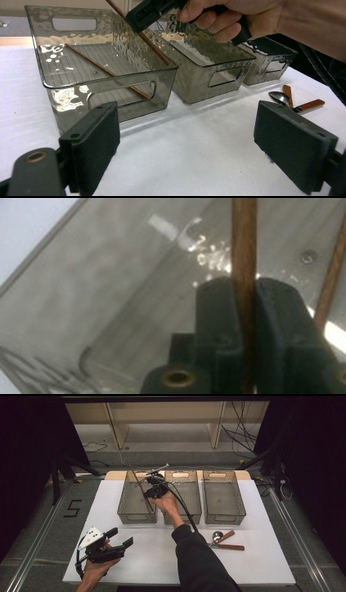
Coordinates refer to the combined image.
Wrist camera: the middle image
I need to know: is the bin seen at (92, 290) over 40 cm from the camera?
No

If you measured from the camera, would the surface at (48, 277) or the surface at (98, 297) be closer?
The surface at (48, 277)

The surface at (128, 236) is how far from the camera?
Approx. 22.4 cm

What's the distance from my viewpoint to the surface at (86, 349)?
Approx. 24.7 cm

what is distance between the bin seen at (92, 290) and the surface at (122, 360)
Approx. 4.3 cm

Camera-to-surface at (122, 208) range?
Approx. 21.0 cm

